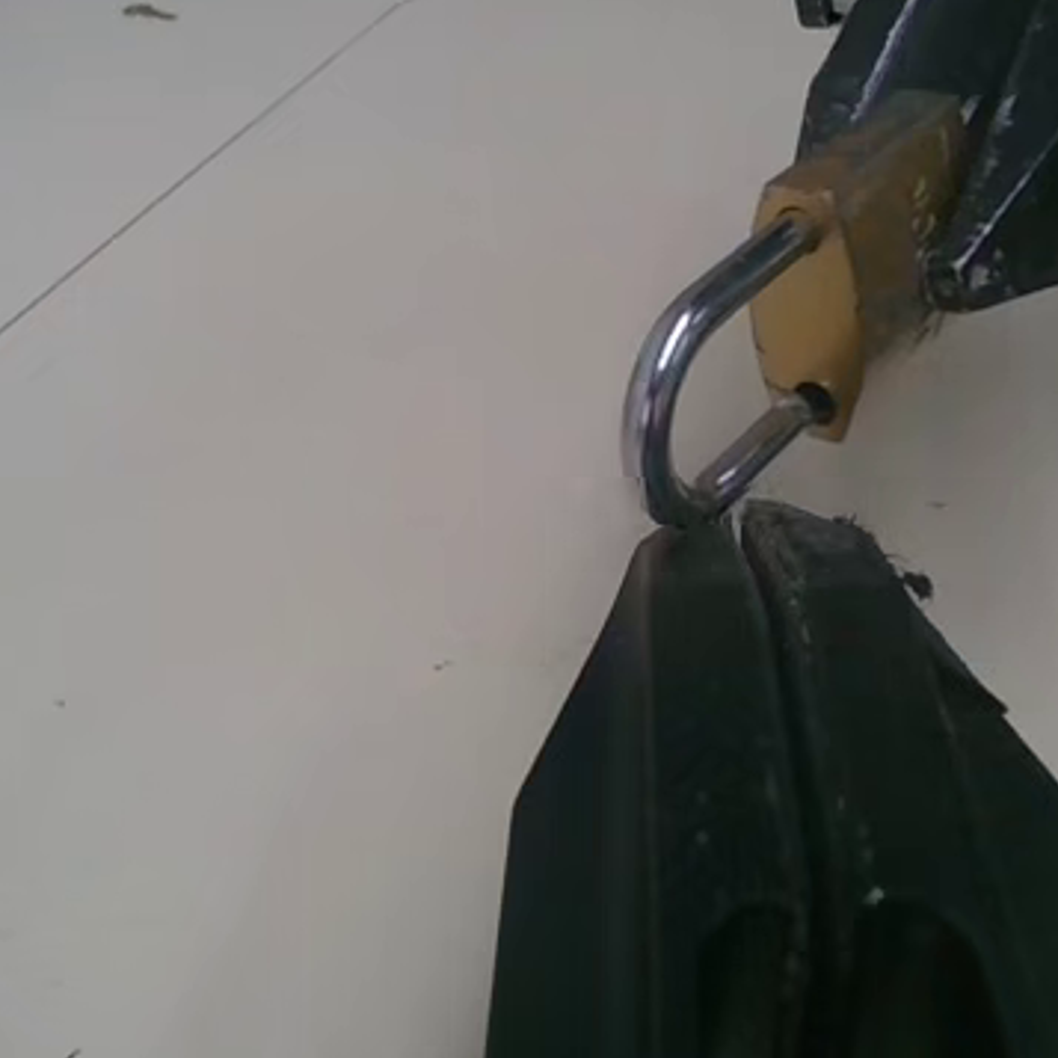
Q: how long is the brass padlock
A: 42 millimetres
